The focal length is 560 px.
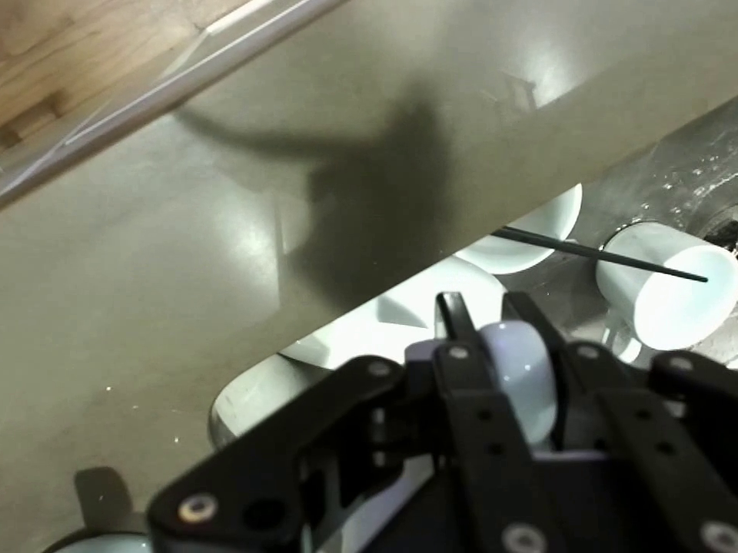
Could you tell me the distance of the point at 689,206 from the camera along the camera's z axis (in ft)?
1.484

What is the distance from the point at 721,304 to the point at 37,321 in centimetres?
43.7

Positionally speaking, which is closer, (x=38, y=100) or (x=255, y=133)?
(x=255, y=133)

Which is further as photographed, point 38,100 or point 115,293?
point 38,100

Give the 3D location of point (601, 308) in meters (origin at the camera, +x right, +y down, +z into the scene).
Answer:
(0.200, 0.028, 0.479)

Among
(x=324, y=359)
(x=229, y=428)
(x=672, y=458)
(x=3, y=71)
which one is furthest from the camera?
(x=3, y=71)

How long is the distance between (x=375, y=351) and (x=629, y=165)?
23.8 cm

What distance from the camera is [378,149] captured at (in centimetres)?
18.7

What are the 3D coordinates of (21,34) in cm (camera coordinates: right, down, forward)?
(-57.4, -40.2, 95.7)

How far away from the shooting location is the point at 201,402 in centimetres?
22.3

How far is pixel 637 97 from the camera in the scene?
0.193 metres

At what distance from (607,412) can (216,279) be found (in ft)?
0.466

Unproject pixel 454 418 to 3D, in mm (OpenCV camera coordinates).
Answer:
(15, 24, 96)

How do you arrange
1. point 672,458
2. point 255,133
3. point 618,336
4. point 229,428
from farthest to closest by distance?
point 618,336 > point 229,428 > point 255,133 > point 672,458

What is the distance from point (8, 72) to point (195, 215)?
1.023 meters

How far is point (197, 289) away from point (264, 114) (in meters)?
0.066

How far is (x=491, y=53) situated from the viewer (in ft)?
0.586

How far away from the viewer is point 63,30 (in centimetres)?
96.5

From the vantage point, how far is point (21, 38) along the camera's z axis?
961 mm

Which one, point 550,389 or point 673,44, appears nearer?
point 550,389

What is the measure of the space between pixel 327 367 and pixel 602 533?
34.5cm

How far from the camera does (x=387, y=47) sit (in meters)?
0.173

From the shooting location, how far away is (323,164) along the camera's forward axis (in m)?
0.187
